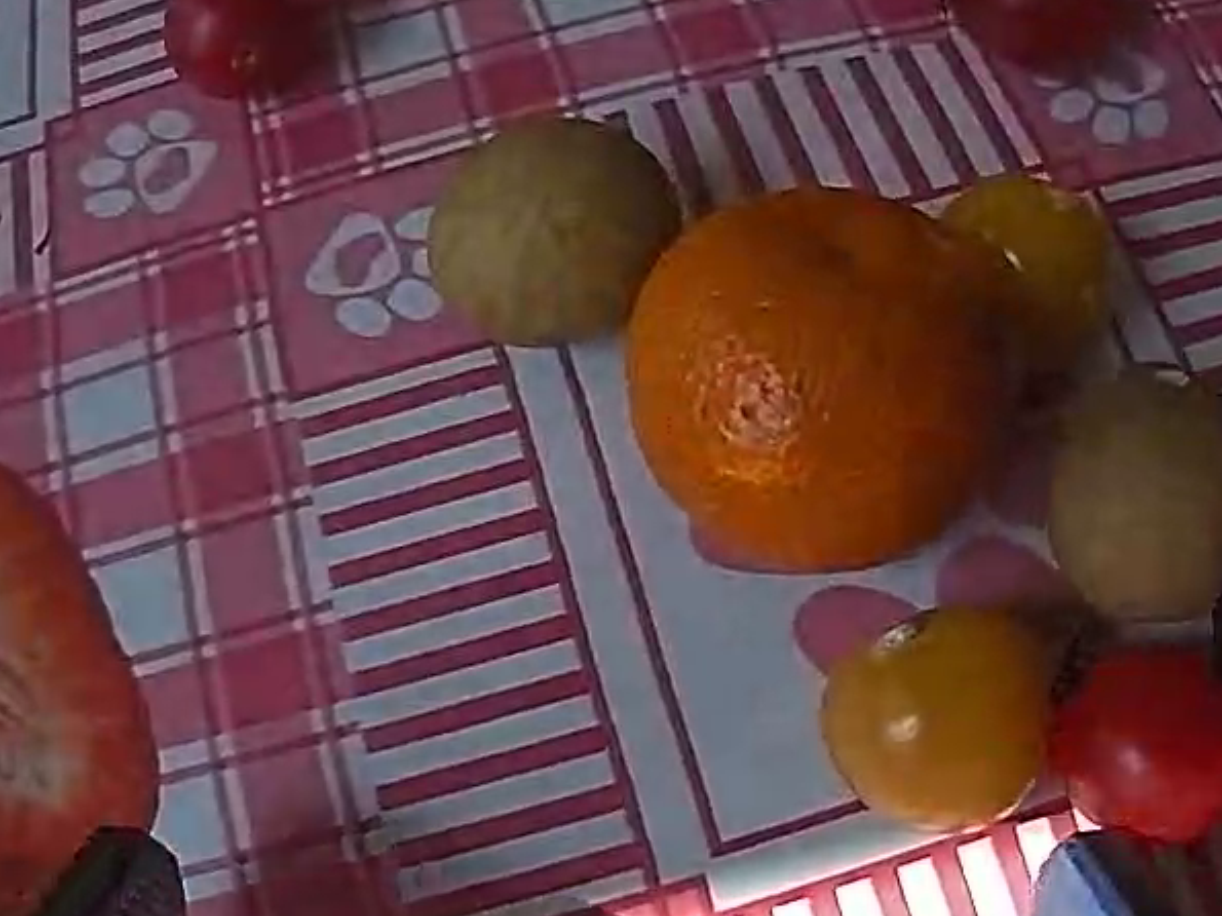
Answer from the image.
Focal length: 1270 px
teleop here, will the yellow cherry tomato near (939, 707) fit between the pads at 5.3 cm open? Yes.
